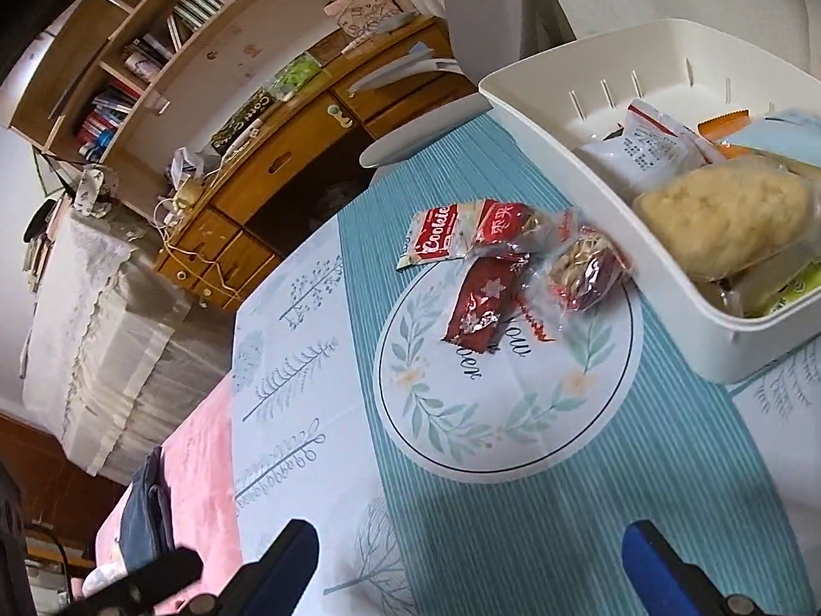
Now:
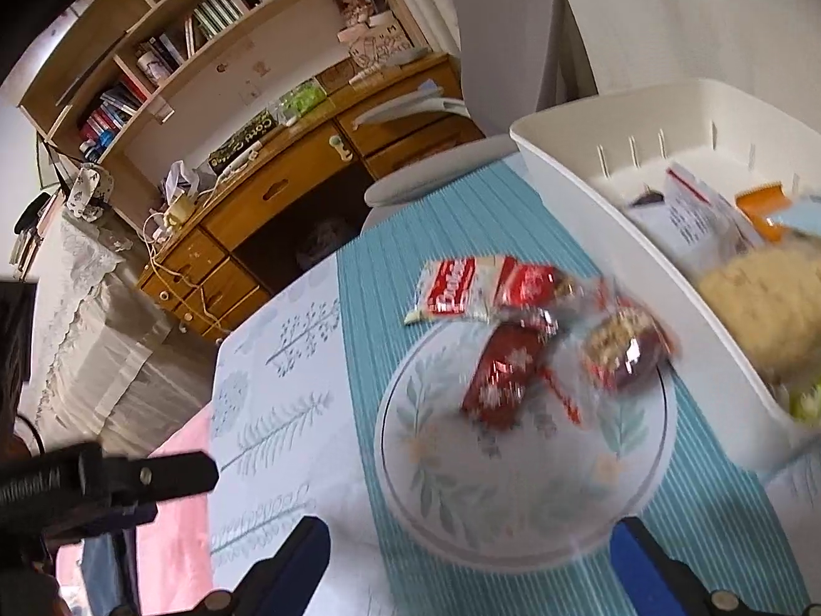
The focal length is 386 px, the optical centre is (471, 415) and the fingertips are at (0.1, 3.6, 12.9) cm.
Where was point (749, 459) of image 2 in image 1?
[713, 369]
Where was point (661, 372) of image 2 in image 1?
[627, 291]
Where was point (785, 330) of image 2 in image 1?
[719, 237]
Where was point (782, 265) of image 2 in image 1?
[726, 180]
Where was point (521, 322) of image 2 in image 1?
[497, 256]
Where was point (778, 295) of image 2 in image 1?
[716, 206]
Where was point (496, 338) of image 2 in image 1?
[473, 272]
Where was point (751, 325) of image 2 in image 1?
[683, 235]
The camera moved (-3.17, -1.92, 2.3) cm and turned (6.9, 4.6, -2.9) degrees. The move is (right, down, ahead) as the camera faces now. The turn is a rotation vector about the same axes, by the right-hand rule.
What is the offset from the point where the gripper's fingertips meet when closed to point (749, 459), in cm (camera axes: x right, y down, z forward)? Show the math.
Match in image 1: (713, 369)
Lens distortion: too large to triangulate
Depth by eye ≈ 15.5 cm
Right of the camera ≈ 13.8 cm
Down from the camera ≈ 2.2 cm
From the fingertips = (right, down, depth) − fingertips = (13.8, 2.2, 15.5) − (0.1, 3.6, 12.9) = (13.7, -1.4, 2.6) cm
Would the fingertips close on that exact spot? no
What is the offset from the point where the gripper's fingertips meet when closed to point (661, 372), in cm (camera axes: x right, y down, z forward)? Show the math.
Match in image 1: (627, 291)
Lens distortion: significant, but it mostly cancels in the depth
Corrected for the turn = (627, 291) rotated by (-6.9, -4.6, 2.9) degrees = (593, 350)
Shift in x = 593 − 661 = -68 px
Pixels from centre = 593 − 471 = 122 px
Depth = (focal length × move right − pixels from centre × move ahead) / shift = (386 × (-3.17) − 122 × 2.3) / (-68) = (-1223.62 − 280.6) / (-68) = -1504.22 / (-68) = 22.1 cm
Right of the camera ≈ 11.9 cm
Down from the camera ≈ -2.7 cm
From the fingertips = (right, down, depth) − fingertips = (11.9, -2.7, 22.1) − (0.1, 3.6, 12.9) = (11.8, -6.3, 9.2) cm
Would the fingertips close on that exact spot? no
